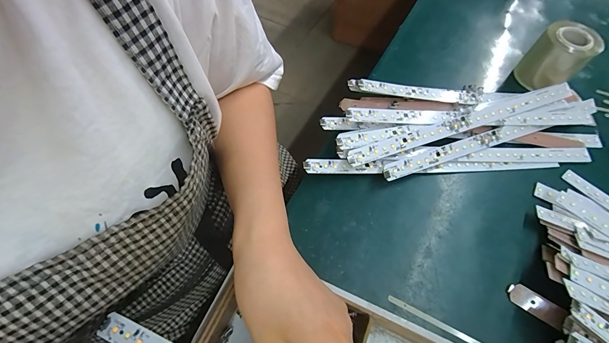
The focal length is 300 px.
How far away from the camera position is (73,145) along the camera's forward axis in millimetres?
154

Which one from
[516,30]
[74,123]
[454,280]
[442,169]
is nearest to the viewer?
[74,123]

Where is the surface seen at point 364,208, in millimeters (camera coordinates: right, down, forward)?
(62, 39, 318)

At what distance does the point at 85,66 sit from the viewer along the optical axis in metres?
0.150

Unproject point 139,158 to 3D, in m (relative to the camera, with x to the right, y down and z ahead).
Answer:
(-0.101, -0.008, 0.183)

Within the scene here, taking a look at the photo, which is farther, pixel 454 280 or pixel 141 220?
pixel 454 280

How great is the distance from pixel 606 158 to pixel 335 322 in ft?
1.259

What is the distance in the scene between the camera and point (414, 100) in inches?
14.64

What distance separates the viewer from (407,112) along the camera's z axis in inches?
13.70

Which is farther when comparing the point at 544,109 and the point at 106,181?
the point at 544,109

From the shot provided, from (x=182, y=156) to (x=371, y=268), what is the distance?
0.197 meters

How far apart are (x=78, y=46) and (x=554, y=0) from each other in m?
0.653

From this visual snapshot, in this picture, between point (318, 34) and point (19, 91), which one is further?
point (318, 34)

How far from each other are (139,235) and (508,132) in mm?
388

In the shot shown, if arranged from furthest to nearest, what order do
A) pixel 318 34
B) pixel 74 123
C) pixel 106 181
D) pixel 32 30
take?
pixel 318 34
pixel 106 181
pixel 74 123
pixel 32 30

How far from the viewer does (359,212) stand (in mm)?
316

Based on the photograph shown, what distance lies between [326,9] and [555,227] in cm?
152.2

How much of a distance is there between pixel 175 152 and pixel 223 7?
0.111m

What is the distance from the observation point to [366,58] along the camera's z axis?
1.271m

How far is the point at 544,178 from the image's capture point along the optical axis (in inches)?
13.67

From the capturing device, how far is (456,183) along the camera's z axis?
1.110 feet

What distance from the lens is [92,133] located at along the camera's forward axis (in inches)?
6.17

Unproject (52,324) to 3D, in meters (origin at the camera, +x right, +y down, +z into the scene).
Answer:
(-0.148, 0.090, 0.174)
